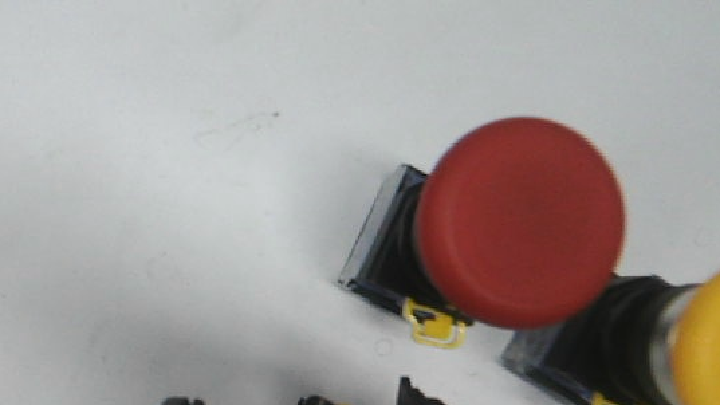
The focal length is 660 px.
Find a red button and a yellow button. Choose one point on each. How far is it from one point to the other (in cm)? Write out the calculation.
Red button: pixel (519, 228), depth: about 12.0 cm
Yellow button: pixel (697, 361), depth: about 12.5 cm
Difference in the image plane: about 4.3 cm
Depth difference = 12.5 - 12.0 = 0.5 cm
Total distance = sqrt(difference in the image plane^2 + depth difference^2) = sqrt(4.3^2 + 0.5^2) = 4.3 cm
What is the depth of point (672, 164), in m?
0.21
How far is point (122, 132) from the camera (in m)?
0.18
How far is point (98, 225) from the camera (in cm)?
18.3
